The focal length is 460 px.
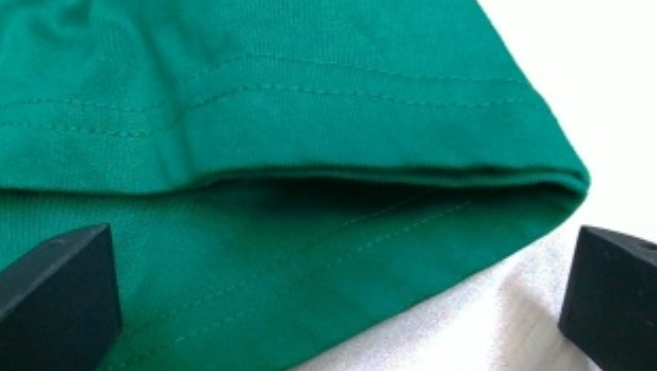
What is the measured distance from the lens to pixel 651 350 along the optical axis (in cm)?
7.0

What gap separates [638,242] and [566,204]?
0.014 m

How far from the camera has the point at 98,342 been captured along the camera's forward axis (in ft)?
0.231

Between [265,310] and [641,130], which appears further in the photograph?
[641,130]

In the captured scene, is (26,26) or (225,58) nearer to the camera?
(225,58)

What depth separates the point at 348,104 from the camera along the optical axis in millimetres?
77

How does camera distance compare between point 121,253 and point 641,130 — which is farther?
point 641,130

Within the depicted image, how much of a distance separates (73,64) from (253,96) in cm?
5.7

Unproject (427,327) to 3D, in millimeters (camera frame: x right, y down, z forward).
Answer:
(20, 30, 96)

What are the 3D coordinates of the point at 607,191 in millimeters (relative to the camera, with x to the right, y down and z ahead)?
(68, 2, 116)

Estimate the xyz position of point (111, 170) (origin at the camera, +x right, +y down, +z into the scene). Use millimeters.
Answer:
(-44, -3, 91)

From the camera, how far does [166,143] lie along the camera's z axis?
91 mm

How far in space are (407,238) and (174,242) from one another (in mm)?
45

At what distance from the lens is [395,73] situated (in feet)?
0.265

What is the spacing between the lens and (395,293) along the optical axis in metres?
0.089

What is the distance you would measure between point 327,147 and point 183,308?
0.131ft

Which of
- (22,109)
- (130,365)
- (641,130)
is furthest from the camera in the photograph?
(641,130)

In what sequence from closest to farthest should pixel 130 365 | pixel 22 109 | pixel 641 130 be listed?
pixel 130 365
pixel 22 109
pixel 641 130

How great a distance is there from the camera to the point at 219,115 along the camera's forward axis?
3.07 inches

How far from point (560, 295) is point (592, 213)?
2.4 centimetres

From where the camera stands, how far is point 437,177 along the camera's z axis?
0.076 metres

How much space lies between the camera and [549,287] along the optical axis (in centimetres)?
10.3
